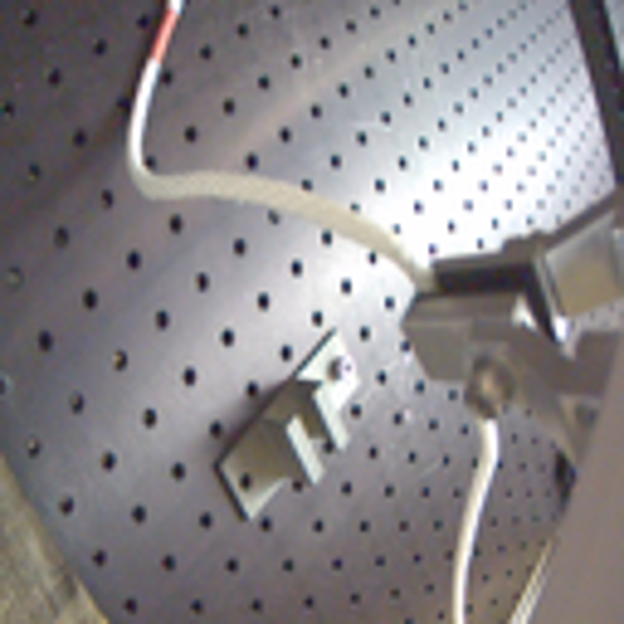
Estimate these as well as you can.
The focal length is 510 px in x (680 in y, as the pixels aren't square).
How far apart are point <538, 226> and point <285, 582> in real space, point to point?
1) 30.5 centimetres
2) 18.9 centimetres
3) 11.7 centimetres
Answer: 1
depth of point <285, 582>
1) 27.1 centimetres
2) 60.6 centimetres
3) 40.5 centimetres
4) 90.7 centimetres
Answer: 1
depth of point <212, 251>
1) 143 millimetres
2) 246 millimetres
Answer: 2
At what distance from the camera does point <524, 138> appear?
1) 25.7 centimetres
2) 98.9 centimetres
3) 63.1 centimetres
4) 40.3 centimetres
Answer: 4
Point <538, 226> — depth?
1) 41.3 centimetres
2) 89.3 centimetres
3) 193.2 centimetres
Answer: 1
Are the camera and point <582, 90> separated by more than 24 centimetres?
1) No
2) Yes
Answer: 2
